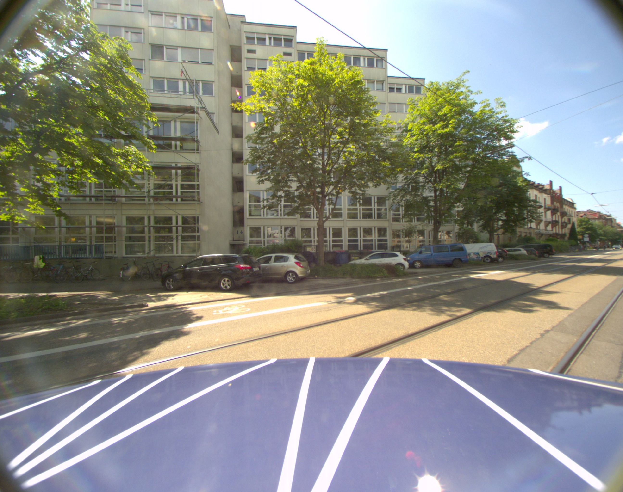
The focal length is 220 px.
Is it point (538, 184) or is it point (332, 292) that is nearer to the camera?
point (332, 292)

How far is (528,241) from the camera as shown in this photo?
125ft

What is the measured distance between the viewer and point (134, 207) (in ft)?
49.5

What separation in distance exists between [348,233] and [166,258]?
21.4m

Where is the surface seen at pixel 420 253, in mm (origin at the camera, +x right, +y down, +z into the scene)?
(8739, 399, 17675)

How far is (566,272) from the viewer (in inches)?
537

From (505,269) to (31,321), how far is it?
23.9 metres

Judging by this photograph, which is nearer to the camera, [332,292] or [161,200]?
[332,292]

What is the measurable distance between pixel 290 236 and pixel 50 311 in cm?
2358

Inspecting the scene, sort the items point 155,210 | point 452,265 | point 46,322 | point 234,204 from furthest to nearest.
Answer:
point 234,204 > point 452,265 > point 155,210 > point 46,322

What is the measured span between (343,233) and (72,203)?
2259 centimetres

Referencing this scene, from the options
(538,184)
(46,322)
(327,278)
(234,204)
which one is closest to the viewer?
(46,322)

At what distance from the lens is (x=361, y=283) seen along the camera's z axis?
34.8 ft

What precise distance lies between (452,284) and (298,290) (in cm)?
689

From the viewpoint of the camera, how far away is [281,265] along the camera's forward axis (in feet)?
34.4

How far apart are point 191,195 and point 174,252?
424cm

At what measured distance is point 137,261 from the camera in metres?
14.0

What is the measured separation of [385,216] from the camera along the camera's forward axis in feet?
86.8

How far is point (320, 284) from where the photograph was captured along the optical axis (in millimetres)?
10687

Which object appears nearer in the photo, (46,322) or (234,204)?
(46,322)

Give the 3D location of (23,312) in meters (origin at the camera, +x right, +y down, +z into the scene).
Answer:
(-7.20, 1.58, 5.45)

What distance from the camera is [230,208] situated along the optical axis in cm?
2270

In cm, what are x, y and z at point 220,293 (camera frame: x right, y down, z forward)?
(-373, 182, 888)
